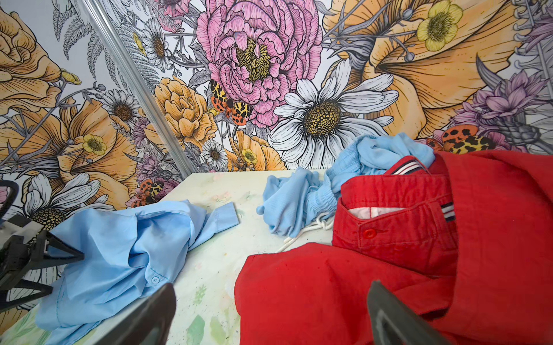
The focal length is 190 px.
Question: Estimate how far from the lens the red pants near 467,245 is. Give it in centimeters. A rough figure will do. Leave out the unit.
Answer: 18

